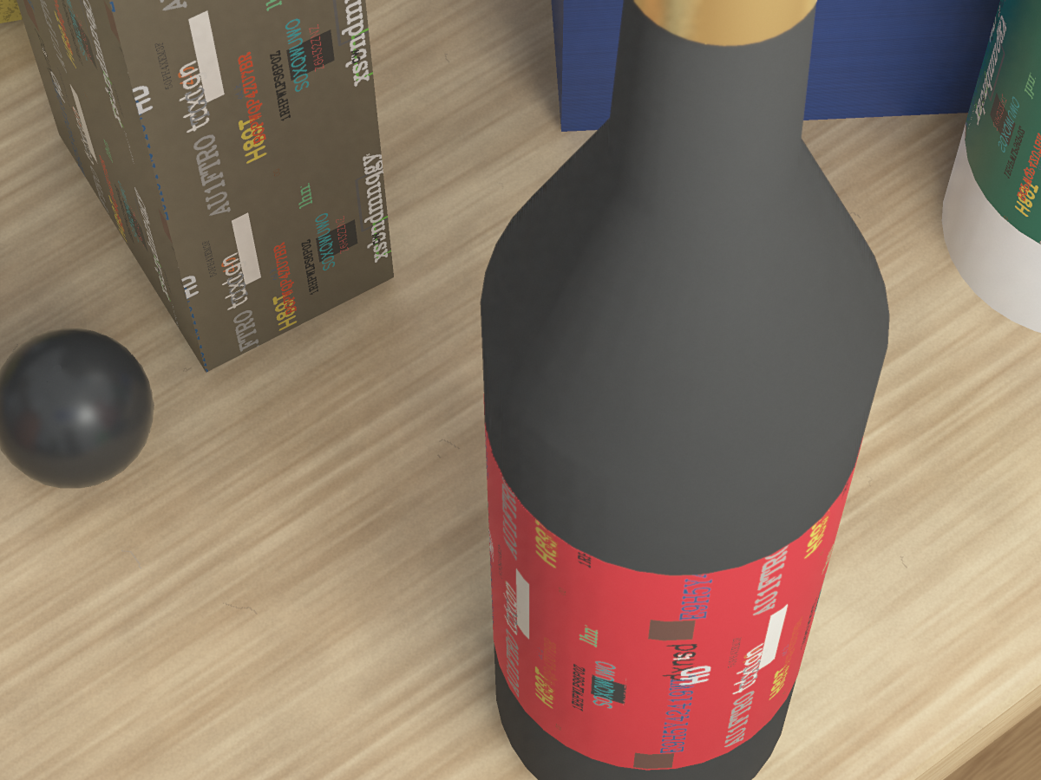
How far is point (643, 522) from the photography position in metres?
0.41

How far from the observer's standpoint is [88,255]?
64.2 centimetres

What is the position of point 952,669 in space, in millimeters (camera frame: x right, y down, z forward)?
(112, 72, 579)

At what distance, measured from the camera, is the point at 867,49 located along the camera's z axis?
0.64 meters

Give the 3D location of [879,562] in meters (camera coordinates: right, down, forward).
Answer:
(0.095, 0.046, 0.594)

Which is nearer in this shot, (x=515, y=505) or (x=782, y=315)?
(x=782, y=315)

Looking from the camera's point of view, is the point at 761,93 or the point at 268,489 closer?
the point at 761,93

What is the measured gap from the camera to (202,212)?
0.56 m

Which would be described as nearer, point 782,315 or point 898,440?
point 782,315

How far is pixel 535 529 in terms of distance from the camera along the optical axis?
43.8 centimetres

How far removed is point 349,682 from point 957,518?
16.8 cm

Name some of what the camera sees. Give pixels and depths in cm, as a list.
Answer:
- ball (73, 408): 57.2 cm

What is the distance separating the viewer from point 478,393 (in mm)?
619

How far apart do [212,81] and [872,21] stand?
20.1 cm

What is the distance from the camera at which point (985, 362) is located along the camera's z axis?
623mm

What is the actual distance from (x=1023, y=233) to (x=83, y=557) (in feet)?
0.87

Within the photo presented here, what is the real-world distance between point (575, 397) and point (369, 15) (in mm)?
319

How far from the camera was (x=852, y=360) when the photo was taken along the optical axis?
1.304 feet
